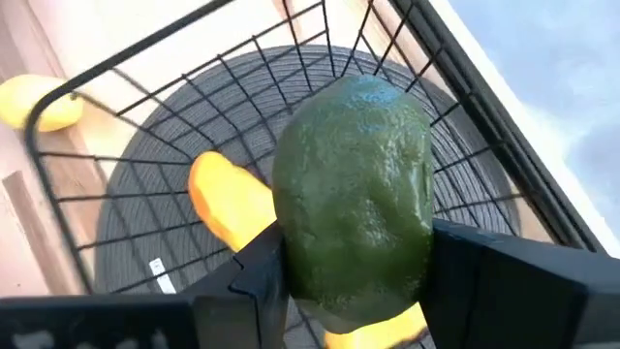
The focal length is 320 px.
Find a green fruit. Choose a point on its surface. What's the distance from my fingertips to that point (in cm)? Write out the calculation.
Where the fingertips would meet: pixel (347, 228), depth ~ 10.9 cm
Green fruit: pixel (354, 173), depth ~ 7.8 cm
Ahead = object depth - fingertip depth = 7.8 - 10.9 = -3.1 cm
Right of the fingertips ~ -0.1 cm
Down from the fingertips ~ -1.9 cm
Total distance = sqrt(ahead**2 + right**2 + down**2) = sqrt((-3.1)**2 + (-0.1)**2 + (-1.9)**2) = 3.6 cm
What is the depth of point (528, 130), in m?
0.270
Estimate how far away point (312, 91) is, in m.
0.286
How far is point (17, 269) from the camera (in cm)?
28.7
